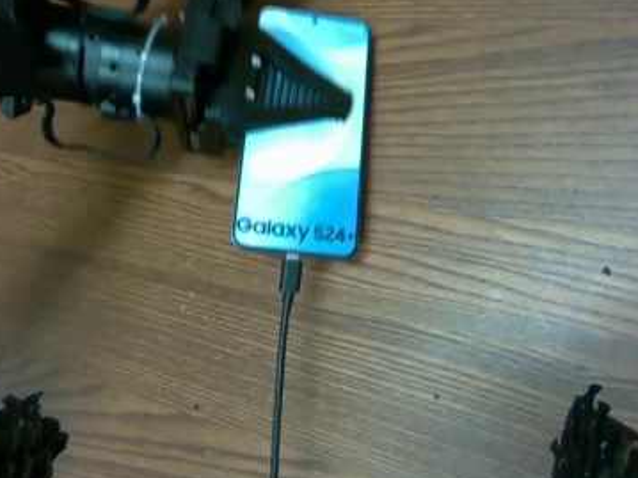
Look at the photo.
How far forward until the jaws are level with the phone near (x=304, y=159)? about 262 mm
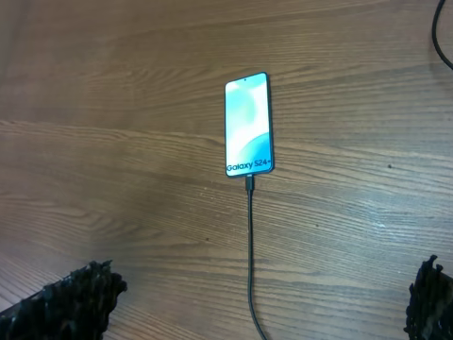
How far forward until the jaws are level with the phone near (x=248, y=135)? about 363 mm
